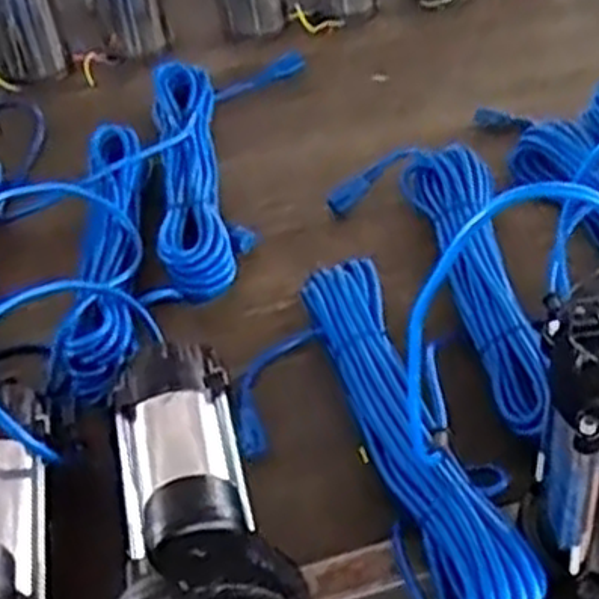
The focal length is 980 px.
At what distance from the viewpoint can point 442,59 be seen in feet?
3.944

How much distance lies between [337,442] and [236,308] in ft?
0.624

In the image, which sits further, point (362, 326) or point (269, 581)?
point (362, 326)

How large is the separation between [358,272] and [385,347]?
77mm

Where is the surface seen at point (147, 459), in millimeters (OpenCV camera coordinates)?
(-111, 116, 734)

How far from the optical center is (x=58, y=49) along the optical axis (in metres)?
1.296

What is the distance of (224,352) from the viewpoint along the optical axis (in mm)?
881

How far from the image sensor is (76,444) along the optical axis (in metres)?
0.773

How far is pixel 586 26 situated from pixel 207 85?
0.501m

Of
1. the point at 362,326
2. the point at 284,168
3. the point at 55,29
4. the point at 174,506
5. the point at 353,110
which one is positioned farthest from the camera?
the point at 55,29

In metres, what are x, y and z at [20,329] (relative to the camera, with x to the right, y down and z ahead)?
(-0.240, 0.025, 0.869)

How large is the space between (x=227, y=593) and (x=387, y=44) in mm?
799

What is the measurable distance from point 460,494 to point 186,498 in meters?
0.207

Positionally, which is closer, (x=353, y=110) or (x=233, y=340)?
(x=233, y=340)

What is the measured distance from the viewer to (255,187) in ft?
3.304

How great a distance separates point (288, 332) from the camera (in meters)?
0.896

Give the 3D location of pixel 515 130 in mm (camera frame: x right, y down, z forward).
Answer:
(235, -184, 1047)

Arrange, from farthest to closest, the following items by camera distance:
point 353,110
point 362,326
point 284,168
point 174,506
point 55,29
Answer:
point 55,29, point 353,110, point 284,168, point 362,326, point 174,506

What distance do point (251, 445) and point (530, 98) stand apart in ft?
2.063

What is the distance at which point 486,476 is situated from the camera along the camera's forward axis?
28.48 inches

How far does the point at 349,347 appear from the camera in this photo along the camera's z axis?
31.59 inches

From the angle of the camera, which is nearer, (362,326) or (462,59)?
(362,326)

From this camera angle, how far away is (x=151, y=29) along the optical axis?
4.219 ft
